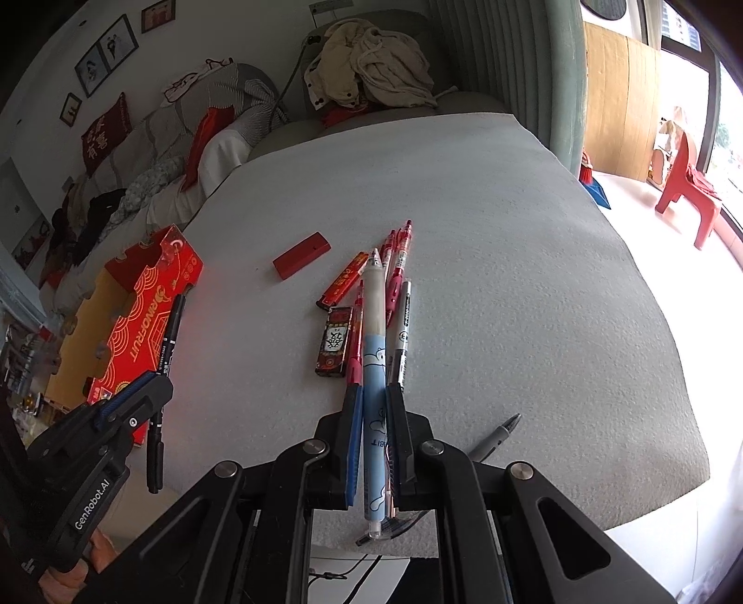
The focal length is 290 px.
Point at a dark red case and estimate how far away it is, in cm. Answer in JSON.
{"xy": [308, 250], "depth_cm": 33.1}
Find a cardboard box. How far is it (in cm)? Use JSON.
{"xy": [140, 292], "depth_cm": 26.3}
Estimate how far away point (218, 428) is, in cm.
23.2
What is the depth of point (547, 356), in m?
0.202
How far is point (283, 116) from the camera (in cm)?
130.7
